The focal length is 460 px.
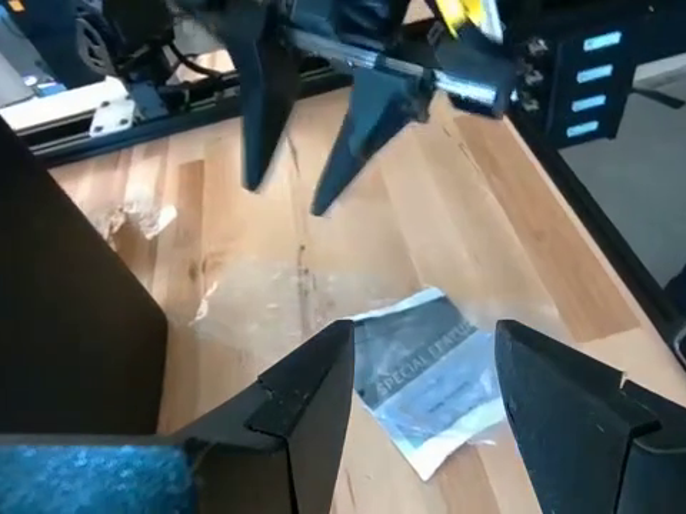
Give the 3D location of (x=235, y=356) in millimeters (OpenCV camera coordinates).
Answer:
(-80, 74, 353)

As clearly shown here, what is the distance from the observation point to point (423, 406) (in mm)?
296

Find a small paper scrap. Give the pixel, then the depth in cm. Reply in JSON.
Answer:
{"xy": [142, 219], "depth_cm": 47.6}

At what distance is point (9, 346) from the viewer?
21.1cm

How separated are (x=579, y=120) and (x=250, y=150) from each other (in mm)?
551

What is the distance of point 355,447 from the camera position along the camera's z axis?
290mm

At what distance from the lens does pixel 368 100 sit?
216 millimetres

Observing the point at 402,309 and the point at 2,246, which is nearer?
the point at 2,246

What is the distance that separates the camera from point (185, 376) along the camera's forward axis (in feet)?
1.151

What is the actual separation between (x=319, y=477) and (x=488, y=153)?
40.3 centimetres

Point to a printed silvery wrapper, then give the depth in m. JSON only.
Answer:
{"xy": [429, 379], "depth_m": 0.306}

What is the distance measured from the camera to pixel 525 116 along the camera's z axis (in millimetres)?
451

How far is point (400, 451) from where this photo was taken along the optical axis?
0.924 feet

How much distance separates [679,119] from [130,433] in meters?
1.797

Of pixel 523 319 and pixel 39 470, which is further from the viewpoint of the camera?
pixel 523 319

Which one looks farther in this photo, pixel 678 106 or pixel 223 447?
pixel 678 106

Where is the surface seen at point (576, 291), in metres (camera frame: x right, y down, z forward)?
(0.169, 0.025, 0.321)

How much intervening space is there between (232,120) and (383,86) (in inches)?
15.04

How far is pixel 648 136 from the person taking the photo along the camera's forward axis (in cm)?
142.9
